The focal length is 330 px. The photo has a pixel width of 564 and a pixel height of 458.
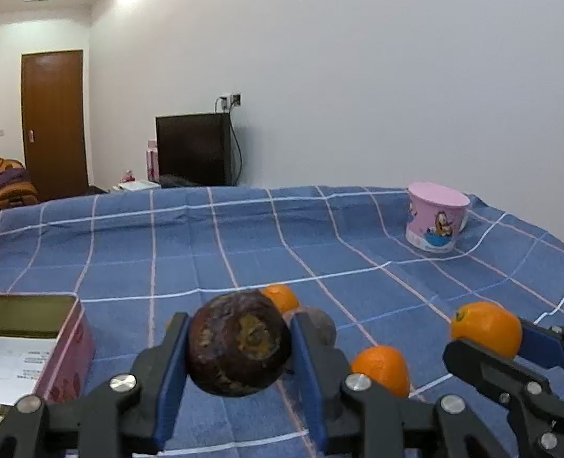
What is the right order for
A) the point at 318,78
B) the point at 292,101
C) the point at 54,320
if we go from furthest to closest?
1. the point at 292,101
2. the point at 318,78
3. the point at 54,320

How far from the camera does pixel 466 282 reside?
0.36 meters

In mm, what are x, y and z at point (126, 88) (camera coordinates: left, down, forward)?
(1480, -1403, 2679)

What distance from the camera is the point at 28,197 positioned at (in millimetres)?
2445

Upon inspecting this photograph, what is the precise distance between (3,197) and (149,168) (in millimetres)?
1628

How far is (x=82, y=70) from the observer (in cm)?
337.6

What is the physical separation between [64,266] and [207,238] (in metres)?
0.20

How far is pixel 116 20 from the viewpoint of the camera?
8.568 ft

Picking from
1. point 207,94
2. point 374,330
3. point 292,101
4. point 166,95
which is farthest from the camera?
point 166,95

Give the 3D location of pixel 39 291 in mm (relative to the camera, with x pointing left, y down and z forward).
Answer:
(267, 69, 280)

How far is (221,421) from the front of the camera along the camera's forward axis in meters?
0.17

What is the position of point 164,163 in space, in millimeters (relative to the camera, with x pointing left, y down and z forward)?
(802, -464, 2097)

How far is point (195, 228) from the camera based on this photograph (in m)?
0.44

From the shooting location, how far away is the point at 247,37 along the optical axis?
1.54 metres

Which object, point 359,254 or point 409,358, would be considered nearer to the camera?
point 409,358

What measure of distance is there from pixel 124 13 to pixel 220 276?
3414 mm

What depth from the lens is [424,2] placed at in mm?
901

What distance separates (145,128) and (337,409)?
2907mm

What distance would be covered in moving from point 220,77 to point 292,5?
0.66 m

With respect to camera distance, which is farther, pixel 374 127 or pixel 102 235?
pixel 374 127

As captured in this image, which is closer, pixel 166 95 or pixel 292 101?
pixel 292 101

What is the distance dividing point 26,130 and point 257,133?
3.43 metres

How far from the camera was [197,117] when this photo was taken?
1.75 m
